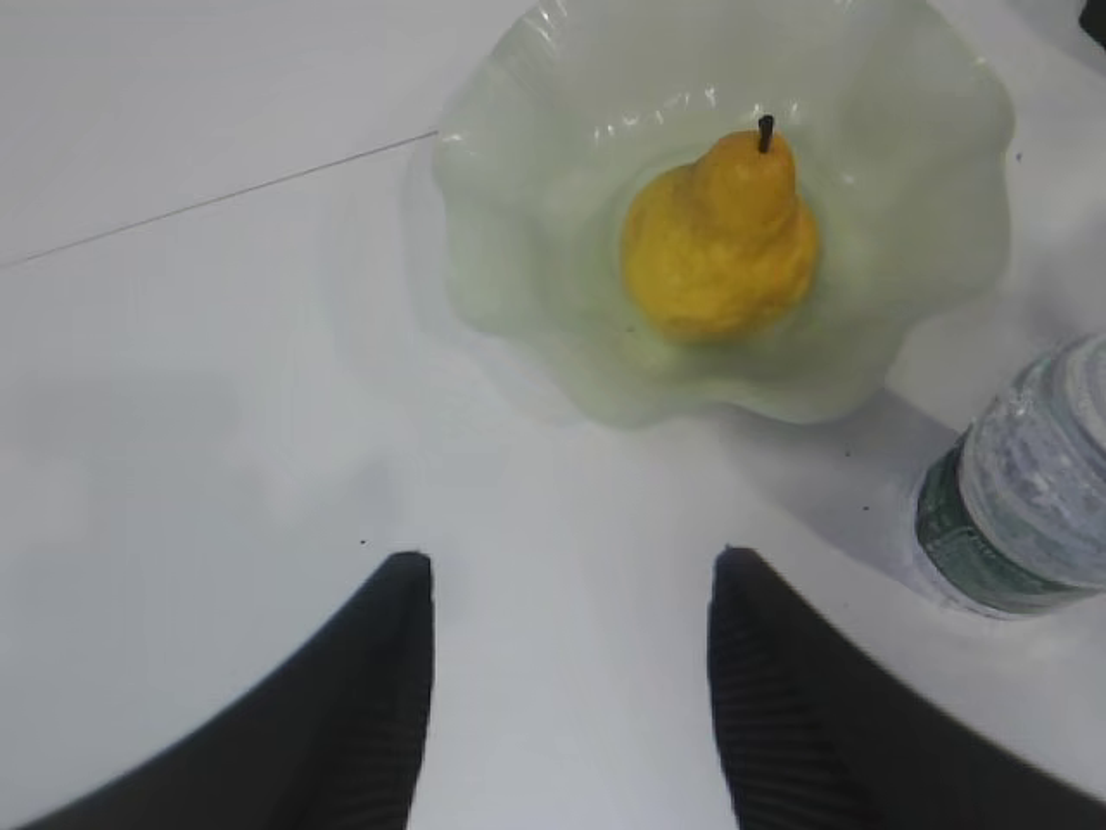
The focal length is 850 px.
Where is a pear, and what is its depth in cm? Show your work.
Position in the image: (723, 241)
Endpoints: (625, 282), (807, 206)
Size in pixels = √((807 - 625)² + (282 - 206)²) = 197 px
Real size ≈ 7.2 cm
Distance = focal length · real size / size in pixels = 850 · 7.2 / 197 = 31.1 cm
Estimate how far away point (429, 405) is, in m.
0.37
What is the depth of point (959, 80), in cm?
32.8
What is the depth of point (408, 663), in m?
0.10
